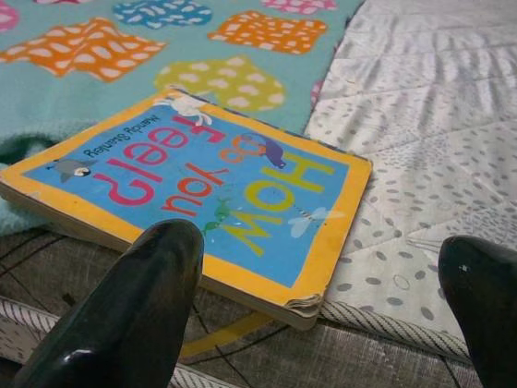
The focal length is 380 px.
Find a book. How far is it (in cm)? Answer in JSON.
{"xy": [271, 196], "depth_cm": 24.7}
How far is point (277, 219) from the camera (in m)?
0.230
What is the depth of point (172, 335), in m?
0.079
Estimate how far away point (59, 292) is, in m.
0.232
